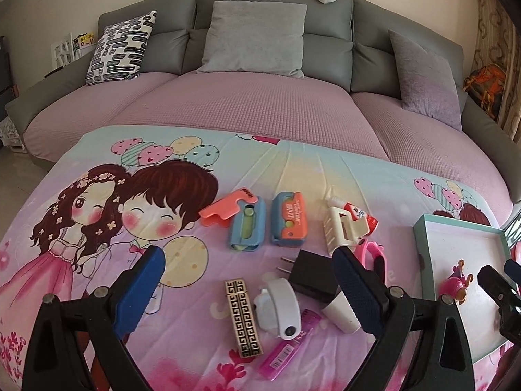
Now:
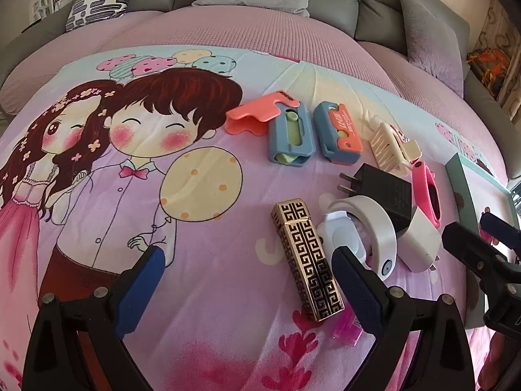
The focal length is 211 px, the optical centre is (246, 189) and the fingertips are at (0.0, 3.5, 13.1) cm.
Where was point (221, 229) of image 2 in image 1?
[190, 294]
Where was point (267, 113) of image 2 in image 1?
[228, 211]
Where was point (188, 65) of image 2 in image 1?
[181, 157]
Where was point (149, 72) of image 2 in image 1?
[151, 162]
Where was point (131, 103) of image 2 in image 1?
[137, 194]
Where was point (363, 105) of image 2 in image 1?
[328, 183]
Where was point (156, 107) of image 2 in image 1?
[154, 200]
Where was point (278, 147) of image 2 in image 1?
[232, 240]
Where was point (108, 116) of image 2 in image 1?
[120, 203]
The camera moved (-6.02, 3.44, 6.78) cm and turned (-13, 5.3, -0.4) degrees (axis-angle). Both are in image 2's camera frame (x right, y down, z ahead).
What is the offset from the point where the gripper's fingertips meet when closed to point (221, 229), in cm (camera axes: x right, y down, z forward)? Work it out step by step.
In image 1: (190, 294)
Lens distortion: too large to triangulate
Depth by eye ~ 13.5 cm
Right of the camera = (x - centre x) * depth / focal length = (221 - 246) * 13.5 / 211 = -1.6 cm
Down from the camera = (y - centre y) * depth / focal length = (229 - 189) * 13.5 / 211 = 2.6 cm
Offset = (right, down, depth) - fingertips = (-1.6, 2.6, 13.5) - (0.0, 3.5, 13.1) = (-1.6, -0.9, 0.4) cm
Between the fingers? maybe
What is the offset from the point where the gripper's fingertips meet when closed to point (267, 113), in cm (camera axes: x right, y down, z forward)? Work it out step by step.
In image 1: (228, 211)
Lens distortion: small
Corrected for the turn = (228, 211) rotated by (13, -5.3, 0.4) degrees = (208, 163)
Shift in x = 208 - 267 = -59 px
Pixels from centre = 208 - 246 = -38 px
Depth = (focal length * move right - pixels from centre * move ahead) / shift = (211 * (-6.02) - (-38) * 6.78) / (-59) = (-1270.22 - (-257.64)) / (-59) = -1012.58 / (-59) = 17.2 cm
Right of the camera ~ 1.7 cm
Down from the camera ~ -6.5 cm
Offset = (right, down, depth) - fingertips = (1.7, -6.5, 17.2) - (0.0, 3.5, 13.1) = (1.7, -10.0, 4.1) cm
Between the fingers? no
